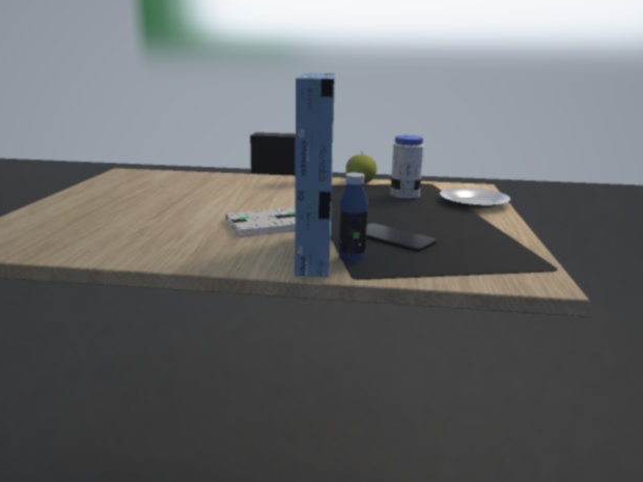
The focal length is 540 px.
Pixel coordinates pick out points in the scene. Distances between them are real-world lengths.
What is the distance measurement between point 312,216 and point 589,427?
1559 mm

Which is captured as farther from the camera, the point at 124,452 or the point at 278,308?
the point at 278,308

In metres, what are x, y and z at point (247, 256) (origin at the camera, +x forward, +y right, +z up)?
(0.937, -0.128, -0.027)

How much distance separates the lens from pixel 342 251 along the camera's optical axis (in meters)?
0.916

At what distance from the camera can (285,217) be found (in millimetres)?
1115

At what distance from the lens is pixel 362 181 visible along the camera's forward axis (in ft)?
2.897

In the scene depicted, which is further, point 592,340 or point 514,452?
point 592,340

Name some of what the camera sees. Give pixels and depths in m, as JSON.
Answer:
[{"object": "bottle", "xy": [353, 220], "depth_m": 0.890}, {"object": "phone", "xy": [398, 237], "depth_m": 1.016}, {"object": "plate", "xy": [475, 197], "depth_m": 1.333}, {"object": "box", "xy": [313, 173], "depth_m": 0.799}]

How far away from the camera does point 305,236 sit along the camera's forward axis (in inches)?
32.73

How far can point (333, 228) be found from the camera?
108.9 centimetres

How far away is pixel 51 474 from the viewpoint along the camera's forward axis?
1.613 metres

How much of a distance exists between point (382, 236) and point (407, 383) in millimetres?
1234

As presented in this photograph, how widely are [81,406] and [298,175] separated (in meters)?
1.541

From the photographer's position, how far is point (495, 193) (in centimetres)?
133.1

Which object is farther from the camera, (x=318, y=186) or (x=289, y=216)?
(x=289, y=216)

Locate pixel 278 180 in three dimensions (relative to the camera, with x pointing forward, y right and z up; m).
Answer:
(1.489, -0.118, 0.165)

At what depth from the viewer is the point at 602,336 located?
8.149 feet

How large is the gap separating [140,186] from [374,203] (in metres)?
0.609
